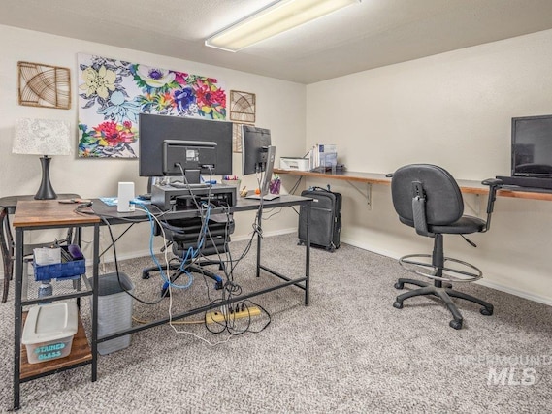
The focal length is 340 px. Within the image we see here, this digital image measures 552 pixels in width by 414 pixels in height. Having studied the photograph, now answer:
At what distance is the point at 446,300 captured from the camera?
248cm

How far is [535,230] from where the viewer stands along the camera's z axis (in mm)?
2825

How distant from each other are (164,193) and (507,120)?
2864mm

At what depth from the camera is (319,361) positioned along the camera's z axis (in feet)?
6.21

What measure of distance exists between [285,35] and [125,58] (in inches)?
63.6

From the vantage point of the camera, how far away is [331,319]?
2.38 metres

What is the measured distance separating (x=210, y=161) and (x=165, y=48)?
1849 mm

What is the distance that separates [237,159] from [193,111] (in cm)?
78

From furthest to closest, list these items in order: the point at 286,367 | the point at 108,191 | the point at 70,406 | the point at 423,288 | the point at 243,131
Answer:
the point at 108,191 > the point at 423,288 > the point at 243,131 > the point at 286,367 > the point at 70,406

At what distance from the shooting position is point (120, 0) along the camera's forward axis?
87.4 inches

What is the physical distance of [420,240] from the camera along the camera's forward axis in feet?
11.9

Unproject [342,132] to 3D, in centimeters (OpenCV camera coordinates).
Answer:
(85, -95, 439)

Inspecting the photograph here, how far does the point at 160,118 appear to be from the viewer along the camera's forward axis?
6.38ft

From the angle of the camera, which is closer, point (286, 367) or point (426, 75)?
point (286, 367)

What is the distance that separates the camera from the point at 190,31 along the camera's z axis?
2.78 metres

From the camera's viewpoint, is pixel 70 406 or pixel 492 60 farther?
pixel 492 60

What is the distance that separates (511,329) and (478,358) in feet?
1.80

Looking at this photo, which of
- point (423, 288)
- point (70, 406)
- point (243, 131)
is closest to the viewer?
point (70, 406)

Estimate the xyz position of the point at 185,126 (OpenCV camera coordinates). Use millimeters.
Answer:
(-540, -480, 2027)

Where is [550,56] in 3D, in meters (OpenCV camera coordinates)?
(2.11, -1.16, 2.71)

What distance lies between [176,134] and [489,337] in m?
2.31

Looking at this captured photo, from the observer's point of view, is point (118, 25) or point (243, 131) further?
point (118, 25)

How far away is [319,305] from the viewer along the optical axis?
8.50 ft
